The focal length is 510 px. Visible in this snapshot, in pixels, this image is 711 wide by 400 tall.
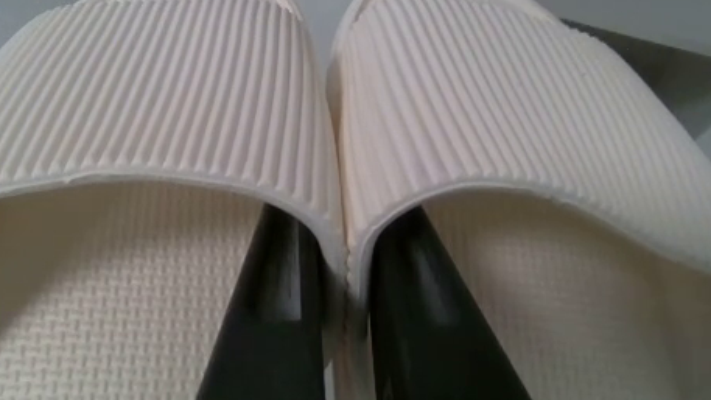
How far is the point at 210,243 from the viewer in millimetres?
135

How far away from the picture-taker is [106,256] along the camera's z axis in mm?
126

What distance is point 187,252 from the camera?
0.13m

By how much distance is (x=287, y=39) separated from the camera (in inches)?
5.27

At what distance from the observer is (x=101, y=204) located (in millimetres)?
136

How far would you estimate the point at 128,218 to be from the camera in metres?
0.14

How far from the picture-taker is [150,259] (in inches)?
5.09
